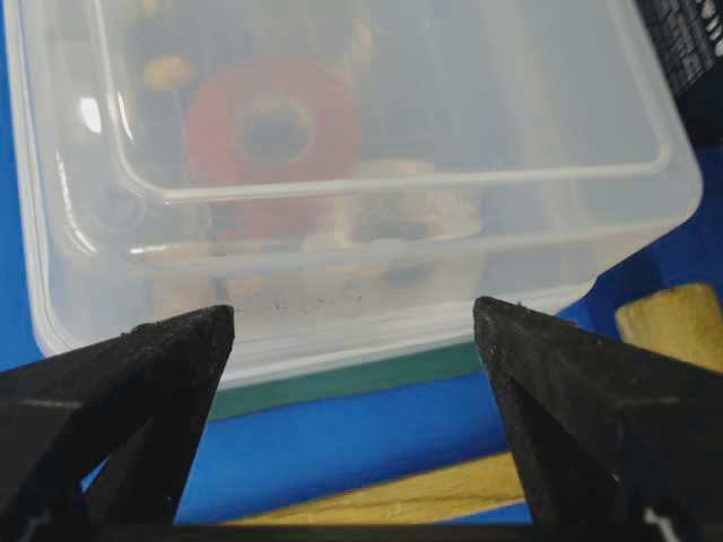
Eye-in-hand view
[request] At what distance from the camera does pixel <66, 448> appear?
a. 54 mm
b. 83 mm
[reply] b.
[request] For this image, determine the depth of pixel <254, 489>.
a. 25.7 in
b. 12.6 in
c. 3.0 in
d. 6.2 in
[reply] b.
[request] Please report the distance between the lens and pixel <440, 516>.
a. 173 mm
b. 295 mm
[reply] b.
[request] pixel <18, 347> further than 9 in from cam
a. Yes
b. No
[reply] a.
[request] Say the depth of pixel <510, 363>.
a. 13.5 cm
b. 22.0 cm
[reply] a.
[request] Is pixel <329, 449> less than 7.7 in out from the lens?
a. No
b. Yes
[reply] a.
